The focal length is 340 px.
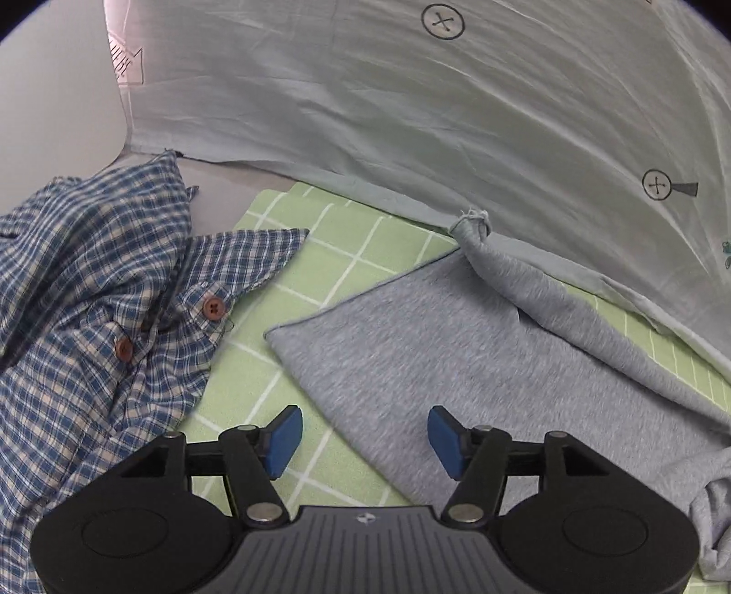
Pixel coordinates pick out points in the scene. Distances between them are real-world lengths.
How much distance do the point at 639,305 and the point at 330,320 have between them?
0.942ft

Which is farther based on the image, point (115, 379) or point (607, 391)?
point (607, 391)

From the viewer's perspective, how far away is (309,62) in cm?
23.6

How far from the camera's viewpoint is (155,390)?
164 mm

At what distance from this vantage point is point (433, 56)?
19.2 centimetres

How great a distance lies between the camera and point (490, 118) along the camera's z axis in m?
0.211

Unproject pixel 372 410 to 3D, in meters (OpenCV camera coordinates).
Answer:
(0.004, 0.041, 0.178)

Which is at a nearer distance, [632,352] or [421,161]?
[632,352]

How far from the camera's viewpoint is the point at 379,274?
9.17 inches

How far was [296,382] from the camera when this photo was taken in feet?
0.600

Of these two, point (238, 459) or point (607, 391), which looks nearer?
point (238, 459)

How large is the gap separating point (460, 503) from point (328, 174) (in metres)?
0.300

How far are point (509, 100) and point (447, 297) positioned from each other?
0.522 ft

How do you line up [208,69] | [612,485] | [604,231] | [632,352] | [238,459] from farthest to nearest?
[208,69] → [604,231] → [632,352] → [238,459] → [612,485]

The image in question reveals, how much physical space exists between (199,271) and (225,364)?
71 mm

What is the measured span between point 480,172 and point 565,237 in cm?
9.4

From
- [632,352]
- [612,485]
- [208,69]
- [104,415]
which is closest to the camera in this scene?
[612,485]

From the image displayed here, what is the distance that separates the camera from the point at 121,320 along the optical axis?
15.4cm

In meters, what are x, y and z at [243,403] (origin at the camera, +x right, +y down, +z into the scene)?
(-0.065, 0.038, 0.172)

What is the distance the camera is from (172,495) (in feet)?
0.191

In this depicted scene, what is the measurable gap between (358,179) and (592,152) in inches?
8.11

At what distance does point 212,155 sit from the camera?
318mm

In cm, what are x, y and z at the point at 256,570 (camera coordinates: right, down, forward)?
(-1.7, 3.8, 4.3)
